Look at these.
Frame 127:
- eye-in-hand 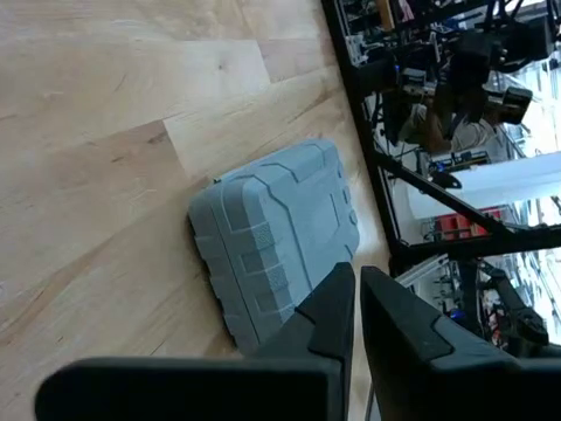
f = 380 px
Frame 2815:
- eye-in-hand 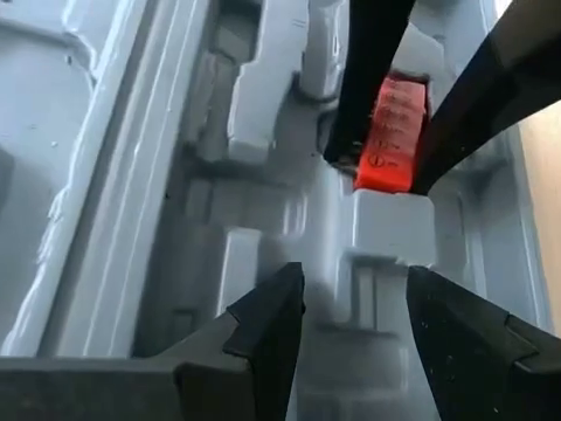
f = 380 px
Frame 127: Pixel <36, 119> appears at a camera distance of 16.5 cm.
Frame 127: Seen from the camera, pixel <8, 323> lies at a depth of 14.1 cm.
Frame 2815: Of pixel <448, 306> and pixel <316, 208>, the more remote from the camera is pixel <316, 208>.
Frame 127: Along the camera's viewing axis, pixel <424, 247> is 74.7 cm out.
